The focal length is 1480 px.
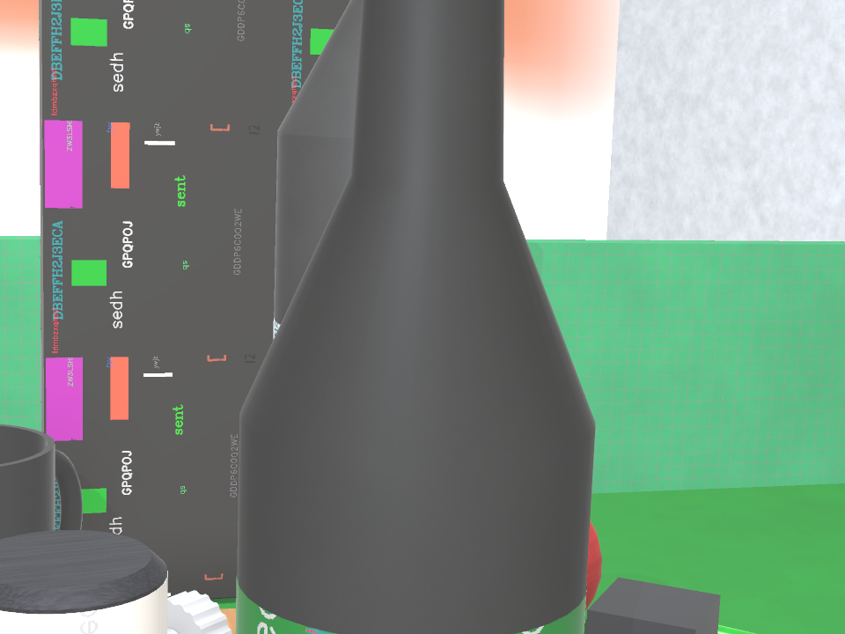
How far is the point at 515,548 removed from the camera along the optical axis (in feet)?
0.947

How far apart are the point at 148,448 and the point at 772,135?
473.5 cm

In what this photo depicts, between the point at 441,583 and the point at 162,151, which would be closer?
the point at 441,583

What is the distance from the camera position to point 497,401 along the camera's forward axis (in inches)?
11.27

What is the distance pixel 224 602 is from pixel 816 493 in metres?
0.421

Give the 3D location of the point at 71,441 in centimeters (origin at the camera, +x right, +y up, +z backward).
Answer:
(-16.5, -5.8, -69.4)

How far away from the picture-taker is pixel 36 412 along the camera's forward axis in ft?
3.235

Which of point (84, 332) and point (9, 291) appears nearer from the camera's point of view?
point (84, 332)

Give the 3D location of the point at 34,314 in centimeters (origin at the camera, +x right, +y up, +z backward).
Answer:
(-25.6, 0.1, -97.5)

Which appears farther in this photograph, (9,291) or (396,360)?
(9,291)

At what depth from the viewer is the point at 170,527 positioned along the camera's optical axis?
713mm

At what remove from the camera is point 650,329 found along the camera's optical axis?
1090mm

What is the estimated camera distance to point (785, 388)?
1.127 m

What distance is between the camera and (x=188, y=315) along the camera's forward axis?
27.50 inches

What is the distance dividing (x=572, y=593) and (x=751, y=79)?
517.2 cm

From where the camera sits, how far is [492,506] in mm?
285

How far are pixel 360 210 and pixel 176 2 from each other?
0.408 metres

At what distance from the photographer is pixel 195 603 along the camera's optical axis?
615 mm

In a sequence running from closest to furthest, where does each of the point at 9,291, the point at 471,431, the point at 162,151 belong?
the point at 471,431 < the point at 162,151 < the point at 9,291

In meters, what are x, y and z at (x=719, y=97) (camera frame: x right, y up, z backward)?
(1.089, 0.805, -5.422)

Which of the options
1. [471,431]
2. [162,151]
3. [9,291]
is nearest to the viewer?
[471,431]

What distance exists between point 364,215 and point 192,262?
1.347 feet

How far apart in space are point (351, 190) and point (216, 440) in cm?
42.8
